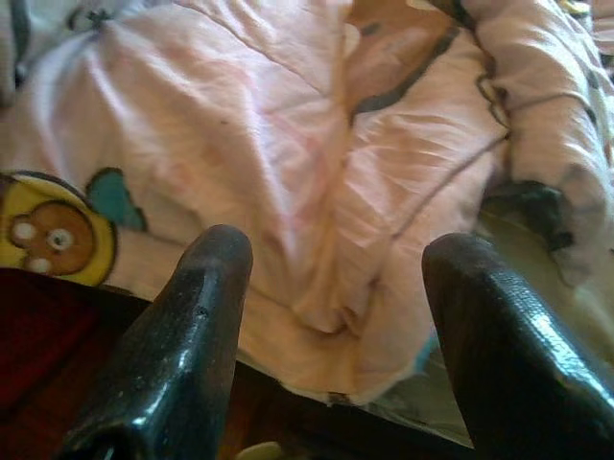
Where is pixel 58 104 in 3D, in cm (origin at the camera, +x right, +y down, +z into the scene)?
(-15.6, -7.9, 24.3)

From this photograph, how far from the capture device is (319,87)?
0.895 ft

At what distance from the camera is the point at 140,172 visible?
242 mm

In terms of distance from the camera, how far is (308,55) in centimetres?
29.0

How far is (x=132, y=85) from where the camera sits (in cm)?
24.8

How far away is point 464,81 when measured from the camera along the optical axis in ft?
0.768

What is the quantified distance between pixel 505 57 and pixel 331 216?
0.444 feet

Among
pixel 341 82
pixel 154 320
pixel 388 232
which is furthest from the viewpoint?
pixel 341 82

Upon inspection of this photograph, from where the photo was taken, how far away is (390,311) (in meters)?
0.188

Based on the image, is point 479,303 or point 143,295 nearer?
point 479,303

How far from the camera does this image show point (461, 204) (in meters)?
0.194

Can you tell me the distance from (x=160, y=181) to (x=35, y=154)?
7.8 centimetres

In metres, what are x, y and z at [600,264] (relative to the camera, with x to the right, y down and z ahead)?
(0.194, 0.023, 0.251)

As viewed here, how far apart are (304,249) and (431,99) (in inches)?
4.75

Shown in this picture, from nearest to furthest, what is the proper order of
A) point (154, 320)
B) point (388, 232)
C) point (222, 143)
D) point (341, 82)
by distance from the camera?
point (154, 320) < point (388, 232) < point (222, 143) < point (341, 82)

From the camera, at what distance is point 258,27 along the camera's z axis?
293mm

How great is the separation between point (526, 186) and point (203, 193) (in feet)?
0.601

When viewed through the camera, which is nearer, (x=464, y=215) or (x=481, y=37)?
(x=464, y=215)

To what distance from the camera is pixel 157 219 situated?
25.0 cm

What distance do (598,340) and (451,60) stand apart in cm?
20.8

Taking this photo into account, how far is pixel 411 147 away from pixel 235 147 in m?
0.104

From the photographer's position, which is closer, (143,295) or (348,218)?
(348,218)

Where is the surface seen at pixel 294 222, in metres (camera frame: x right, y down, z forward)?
(-0.007, -0.004, 0.231)
